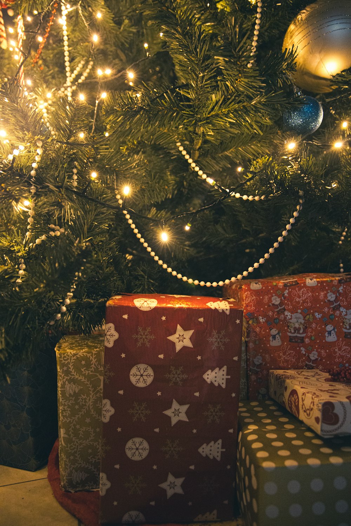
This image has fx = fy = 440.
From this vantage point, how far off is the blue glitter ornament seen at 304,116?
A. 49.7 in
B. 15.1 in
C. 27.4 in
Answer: C.
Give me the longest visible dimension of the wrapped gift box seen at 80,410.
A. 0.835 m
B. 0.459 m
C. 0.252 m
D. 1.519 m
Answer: C.
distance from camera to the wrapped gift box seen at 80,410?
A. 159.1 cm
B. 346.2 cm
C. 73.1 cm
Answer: C.
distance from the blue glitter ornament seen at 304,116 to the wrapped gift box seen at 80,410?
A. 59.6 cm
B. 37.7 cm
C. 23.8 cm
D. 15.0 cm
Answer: A.
